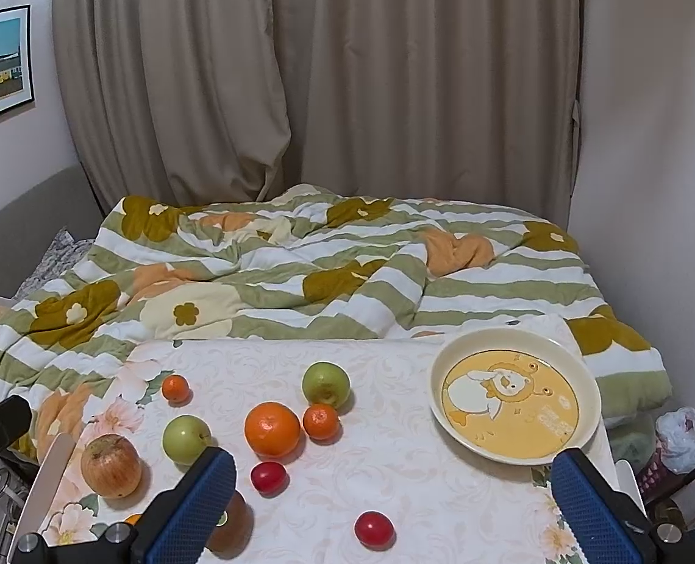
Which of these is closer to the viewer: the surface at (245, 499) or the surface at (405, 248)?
the surface at (245, 499)

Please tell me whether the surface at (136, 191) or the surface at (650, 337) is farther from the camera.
the surface at (136, 191)

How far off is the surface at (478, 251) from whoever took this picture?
about 99.1cm

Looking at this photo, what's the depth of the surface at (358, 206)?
about 133.7cm

